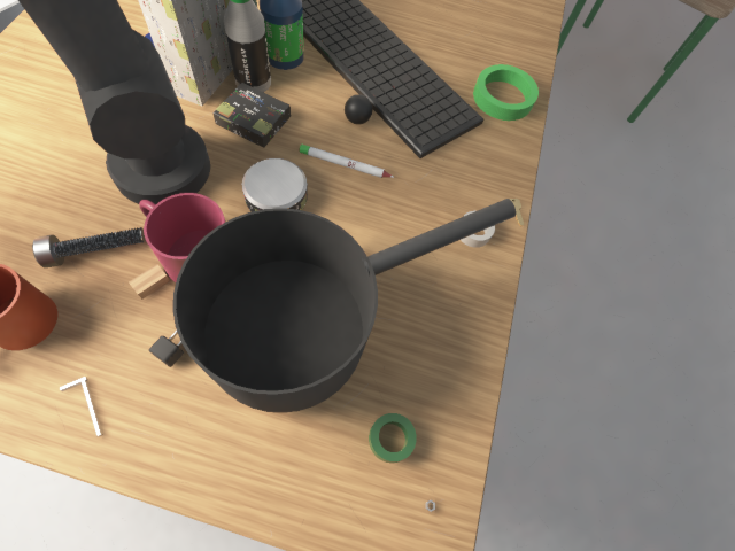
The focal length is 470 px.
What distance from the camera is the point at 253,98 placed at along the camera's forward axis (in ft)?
2.28

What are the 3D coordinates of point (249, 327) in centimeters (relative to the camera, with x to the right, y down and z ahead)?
(-14.1, 6.3, 56.2)

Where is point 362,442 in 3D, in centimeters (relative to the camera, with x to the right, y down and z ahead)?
(-0.6, 18.5, 52.1)

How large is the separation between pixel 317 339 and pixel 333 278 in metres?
0.08

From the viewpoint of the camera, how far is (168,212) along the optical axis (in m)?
0.56

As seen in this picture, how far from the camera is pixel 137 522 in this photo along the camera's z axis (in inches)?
42.49

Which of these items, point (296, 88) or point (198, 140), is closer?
point (198, 140)

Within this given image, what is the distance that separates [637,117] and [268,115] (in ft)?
5.52

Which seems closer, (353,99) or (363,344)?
(363,344)

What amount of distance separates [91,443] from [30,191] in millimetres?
350

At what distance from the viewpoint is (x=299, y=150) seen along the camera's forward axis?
0.69m

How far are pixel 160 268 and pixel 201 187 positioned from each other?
0.436ft

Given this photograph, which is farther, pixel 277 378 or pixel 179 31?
pixel 179 31

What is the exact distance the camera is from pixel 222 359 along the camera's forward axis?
54.3cm

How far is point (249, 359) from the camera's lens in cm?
54.6

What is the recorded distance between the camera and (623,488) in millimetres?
1211

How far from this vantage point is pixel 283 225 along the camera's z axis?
534 millimetres
